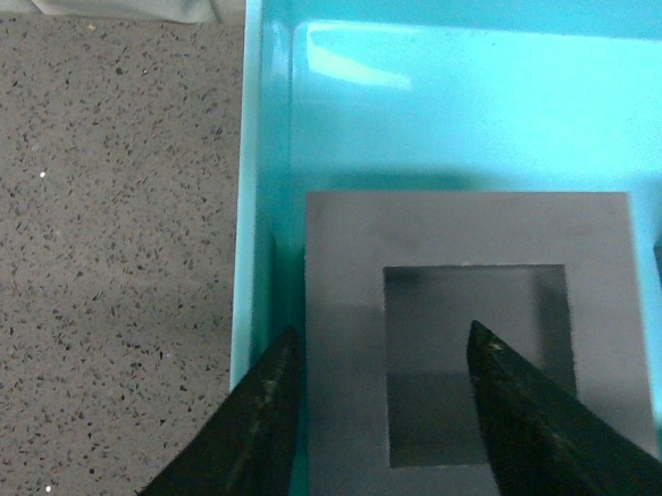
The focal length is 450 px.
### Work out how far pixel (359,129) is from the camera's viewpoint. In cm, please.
Approx. 21.0 centimeters.

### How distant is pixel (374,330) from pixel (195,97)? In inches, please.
Approx. 6.1 inches.

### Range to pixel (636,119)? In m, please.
Approx. 0.224 meters.

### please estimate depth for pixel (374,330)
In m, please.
Approx. 0.111 meters.

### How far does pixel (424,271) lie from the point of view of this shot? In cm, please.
Approx. 12.0 centimeters.

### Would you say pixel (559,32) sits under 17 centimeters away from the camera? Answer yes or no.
No.

